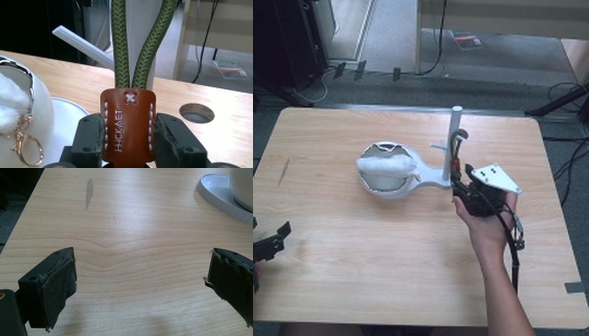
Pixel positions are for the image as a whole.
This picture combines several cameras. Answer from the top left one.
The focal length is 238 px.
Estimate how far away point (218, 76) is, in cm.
170.7
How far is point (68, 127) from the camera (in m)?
0.308
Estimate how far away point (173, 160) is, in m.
0.078
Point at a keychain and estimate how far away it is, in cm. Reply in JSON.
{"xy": [128, 133], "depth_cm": 9.6}
